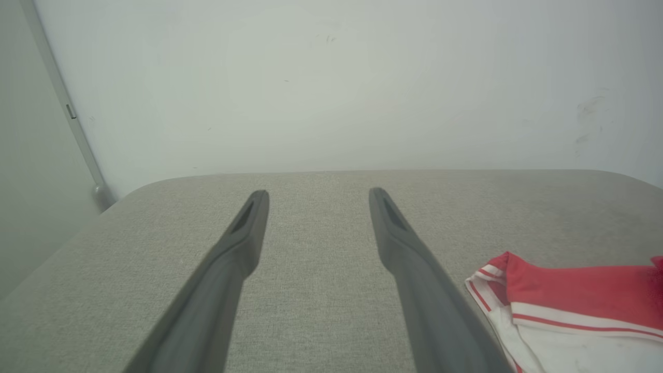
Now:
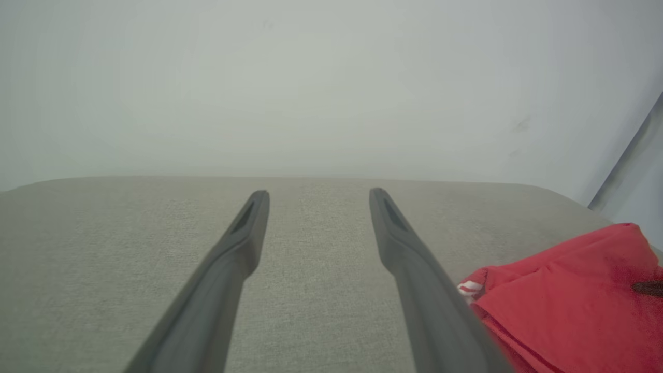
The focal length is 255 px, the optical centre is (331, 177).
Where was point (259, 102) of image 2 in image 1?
[325, 107]
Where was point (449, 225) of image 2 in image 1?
[513, 205]
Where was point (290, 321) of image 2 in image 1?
[380, 272]
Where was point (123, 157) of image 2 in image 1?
[215, 162]
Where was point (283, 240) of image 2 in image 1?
[363, 216]
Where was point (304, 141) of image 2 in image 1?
[364, 139]
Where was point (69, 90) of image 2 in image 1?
[175, 109]
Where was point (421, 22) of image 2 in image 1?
[473, 17]
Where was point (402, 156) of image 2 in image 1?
[459, 148]
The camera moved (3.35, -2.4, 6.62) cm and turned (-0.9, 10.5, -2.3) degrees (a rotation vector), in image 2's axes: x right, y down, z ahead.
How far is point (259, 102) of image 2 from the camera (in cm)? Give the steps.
Match in image 1: (325, 107)
Lens distortion: small
Corrected for the turn = (325, 107) rotated by (0.9, -10.5, 2.3) degrees = (280, 100)
Parallax in x = 280 - 259 = 21 px
Pixels from centre = 280 - 331 = -51 px
Depth = (focal length · move right - pixels from centre · move ahead) / parallax = (255 · 3.35 - (-51) · 6.62) / 21 = (854.25 - (-337.62)) / 21 = 1191.87 / 21 = 56.8 cm
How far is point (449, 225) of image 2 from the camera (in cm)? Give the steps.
Match in image 1: (513, 205)
Lens distortion: small
Corrected for the turn = (513, 205) rotated by (0.9, -10.5, 2.3) degrees = (449, 204)
Parallax in y = 204 - 225 = -21 px
Pixels from centre = 204 - 177 = 27 px
Depth = (focal length · move down - pixels from centre · move ahead) / parallax = (255 · (-2.4) - 27 · 6.62) / (-21) = (-612 - 178.74) / (-21) = -790.74 / (-21) = 37.7 cm
